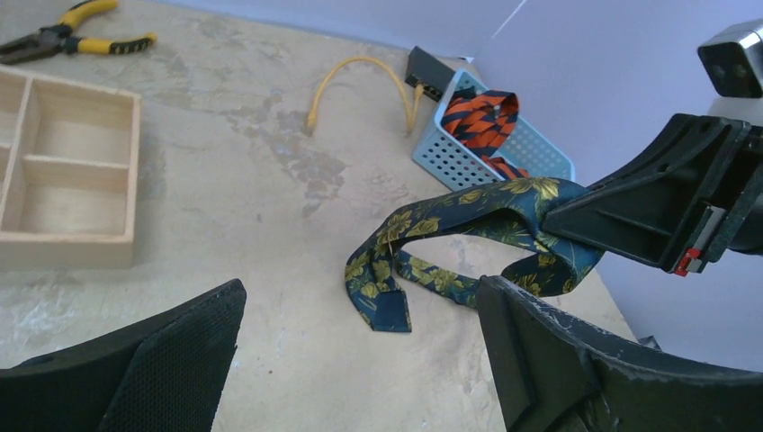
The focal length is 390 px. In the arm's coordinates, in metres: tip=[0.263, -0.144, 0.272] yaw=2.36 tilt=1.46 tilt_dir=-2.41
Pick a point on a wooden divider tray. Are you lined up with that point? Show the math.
Wooden divider tray: pixel (70, 121)
Going straight down, the gripper lands at: (225, 399)
Offset right in the image ≈ -0.203 m
Offset up in the image ≈ 0.228 m
Image right, in the arm's axes = (cos(yaw), sin(yaw)) = (cos(2.36), sin(2.36)) = (-0.710, 0.704)
Image up, in the arm's axes = (-sin(yaw), cos(yaw)) = (-0.704, -0.710)
Move = offset right × image right + offset up × image up = -0.203 × (-0.710, 0.704) + 0.228 × (-0.704, -0.710) = (-0.016, -0.305) m
New position = tip + move = (0.263, -0.144) + (-0.016, -0.305) = (0.247, -0.449) m
Distance to move = √((-0.016)² + (-0.305)²) = 0.305 m
Lined up (within 0.02 m)? 0.305 ≥ 0.02, so no
